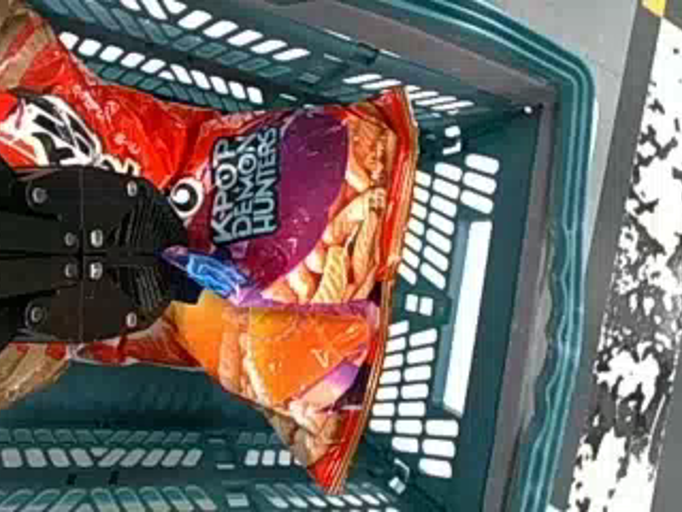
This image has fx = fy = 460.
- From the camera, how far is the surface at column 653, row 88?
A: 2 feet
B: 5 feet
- B
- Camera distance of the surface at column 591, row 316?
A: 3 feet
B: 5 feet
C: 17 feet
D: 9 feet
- B
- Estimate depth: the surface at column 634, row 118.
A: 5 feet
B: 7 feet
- A
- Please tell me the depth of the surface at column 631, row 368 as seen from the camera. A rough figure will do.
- 5 feet
